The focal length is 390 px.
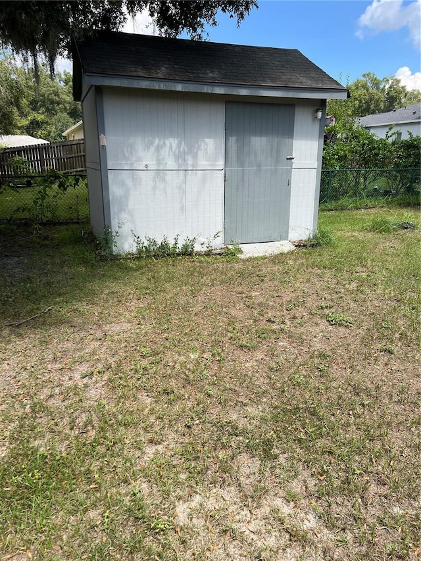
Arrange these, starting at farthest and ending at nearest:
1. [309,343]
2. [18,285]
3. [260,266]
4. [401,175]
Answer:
[401,175] → [260,266] → [18,285] → [309,343]

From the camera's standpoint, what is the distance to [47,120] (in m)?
33.9

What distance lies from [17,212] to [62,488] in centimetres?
810

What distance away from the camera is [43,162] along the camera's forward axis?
49.4ft

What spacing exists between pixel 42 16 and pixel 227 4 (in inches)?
182

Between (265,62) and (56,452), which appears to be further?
(265,62)

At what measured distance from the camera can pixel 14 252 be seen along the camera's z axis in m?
6.50

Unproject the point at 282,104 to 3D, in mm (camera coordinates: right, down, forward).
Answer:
(1214, -2960, 6543)

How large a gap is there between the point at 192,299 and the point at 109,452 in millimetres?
2469

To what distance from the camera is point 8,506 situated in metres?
1.91

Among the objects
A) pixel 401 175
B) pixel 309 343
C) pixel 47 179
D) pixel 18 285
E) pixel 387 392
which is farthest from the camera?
pixel 401 175

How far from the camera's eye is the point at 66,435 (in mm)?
2387

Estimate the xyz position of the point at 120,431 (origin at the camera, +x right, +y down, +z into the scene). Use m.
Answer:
(-0.56, 0.94, 2.41)

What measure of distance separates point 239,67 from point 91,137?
281 centimetres

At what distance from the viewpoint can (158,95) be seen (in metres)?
5.81

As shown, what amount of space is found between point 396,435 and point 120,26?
8.34 metres

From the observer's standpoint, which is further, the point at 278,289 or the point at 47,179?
the point at 47,179

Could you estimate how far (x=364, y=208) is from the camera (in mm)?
11398

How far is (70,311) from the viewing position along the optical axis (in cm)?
416

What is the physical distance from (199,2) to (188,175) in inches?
167

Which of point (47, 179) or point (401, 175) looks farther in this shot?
point (401, 175)

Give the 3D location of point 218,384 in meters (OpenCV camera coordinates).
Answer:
(0.06, 0.78, 2.92)

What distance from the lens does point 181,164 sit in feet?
20.3
